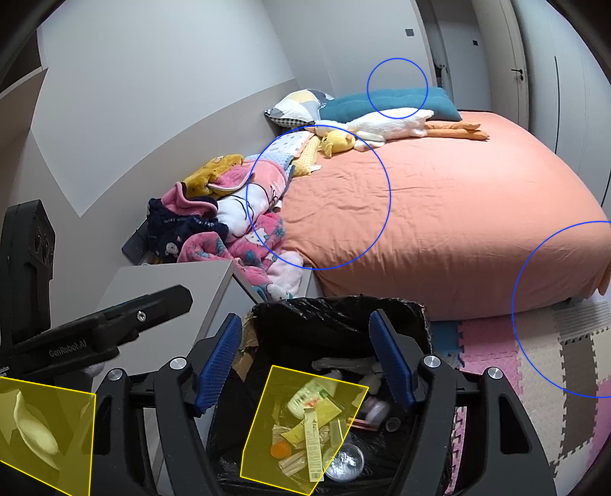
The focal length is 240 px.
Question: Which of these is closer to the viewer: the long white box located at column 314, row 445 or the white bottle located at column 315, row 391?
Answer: the long white box

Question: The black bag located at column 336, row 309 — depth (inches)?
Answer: roughly 15.2 inches

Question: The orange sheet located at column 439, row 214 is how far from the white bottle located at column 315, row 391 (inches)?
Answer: roughly 26.5 inches

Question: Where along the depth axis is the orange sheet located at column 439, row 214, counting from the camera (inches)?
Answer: roughly 27.8 inches

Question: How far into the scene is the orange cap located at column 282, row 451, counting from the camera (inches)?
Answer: roughly 14.5 inches

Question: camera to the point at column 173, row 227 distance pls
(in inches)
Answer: roughly 23.4 inches

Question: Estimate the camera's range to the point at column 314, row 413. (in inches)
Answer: roughly 15.7 inches

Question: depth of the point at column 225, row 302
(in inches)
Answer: roughly 14.8 inches

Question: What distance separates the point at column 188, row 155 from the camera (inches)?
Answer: roughly 33.6 inches

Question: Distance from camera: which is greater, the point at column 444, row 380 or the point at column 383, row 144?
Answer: the point at column 383, row 144

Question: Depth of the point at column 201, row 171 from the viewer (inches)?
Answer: roughly 31.6 inches

